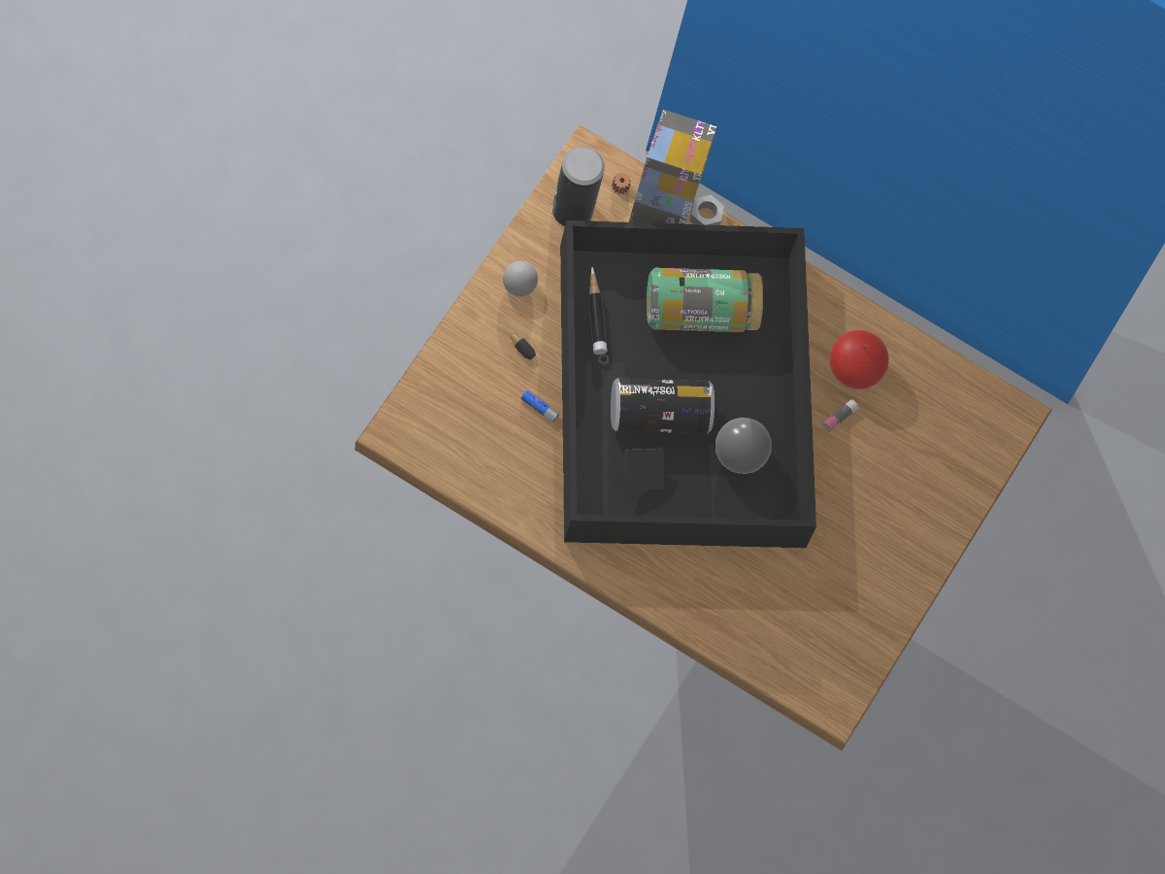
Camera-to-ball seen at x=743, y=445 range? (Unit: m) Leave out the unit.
4.52
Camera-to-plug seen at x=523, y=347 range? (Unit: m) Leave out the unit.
4.59
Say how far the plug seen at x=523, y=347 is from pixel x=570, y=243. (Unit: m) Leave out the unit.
0.14
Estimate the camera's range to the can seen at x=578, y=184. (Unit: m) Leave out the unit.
4.56
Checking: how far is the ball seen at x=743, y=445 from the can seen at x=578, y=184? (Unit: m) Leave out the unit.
0.38
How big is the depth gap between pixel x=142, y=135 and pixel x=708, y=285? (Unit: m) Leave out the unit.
0.80
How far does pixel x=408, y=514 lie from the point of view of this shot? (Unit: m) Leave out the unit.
5.21
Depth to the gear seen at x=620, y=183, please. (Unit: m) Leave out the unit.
4.69
